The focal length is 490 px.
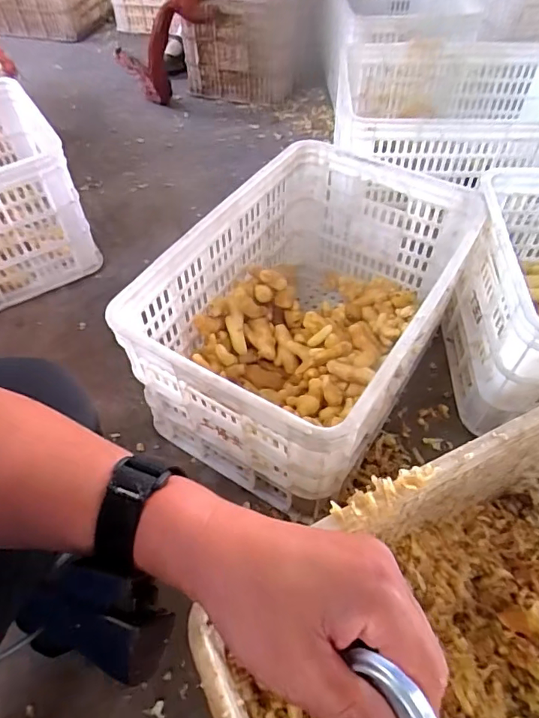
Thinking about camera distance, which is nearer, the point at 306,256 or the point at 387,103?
the point at 306,256

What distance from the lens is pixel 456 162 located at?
3.189 ft

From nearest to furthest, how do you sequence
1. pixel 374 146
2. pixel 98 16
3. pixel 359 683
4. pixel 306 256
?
pixel 359 683 → pixel 374 146 → pixel 306 256 → pixel 98 16

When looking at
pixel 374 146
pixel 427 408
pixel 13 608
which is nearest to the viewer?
pixel 13 608

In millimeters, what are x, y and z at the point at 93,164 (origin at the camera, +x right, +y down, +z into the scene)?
(-486, -536, 1339)

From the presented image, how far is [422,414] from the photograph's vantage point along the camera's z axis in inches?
33.76

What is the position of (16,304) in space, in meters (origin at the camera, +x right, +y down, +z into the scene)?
(-0.527, -0.113, 1.013)

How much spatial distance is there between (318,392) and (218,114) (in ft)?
3.689

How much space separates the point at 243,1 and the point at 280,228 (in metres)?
0.866

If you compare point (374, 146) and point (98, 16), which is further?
point (98, 16)

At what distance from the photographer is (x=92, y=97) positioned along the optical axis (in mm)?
1575

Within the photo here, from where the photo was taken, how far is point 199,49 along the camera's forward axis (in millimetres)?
1519

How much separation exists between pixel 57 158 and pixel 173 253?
1.203 feet

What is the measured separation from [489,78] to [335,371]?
0.868 m

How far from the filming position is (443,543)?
66.0 cm

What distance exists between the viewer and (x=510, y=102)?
118.7 cm

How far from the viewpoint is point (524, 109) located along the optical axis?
119.8 cm

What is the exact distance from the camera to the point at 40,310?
1.003m

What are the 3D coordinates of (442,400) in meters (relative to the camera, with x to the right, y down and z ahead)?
(0.309, 0.074, 0.877)

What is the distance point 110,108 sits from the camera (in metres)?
1.549

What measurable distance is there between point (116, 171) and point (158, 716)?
4.037 feet

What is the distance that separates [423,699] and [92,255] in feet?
3.421

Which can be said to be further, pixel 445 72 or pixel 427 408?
pixel 445 72
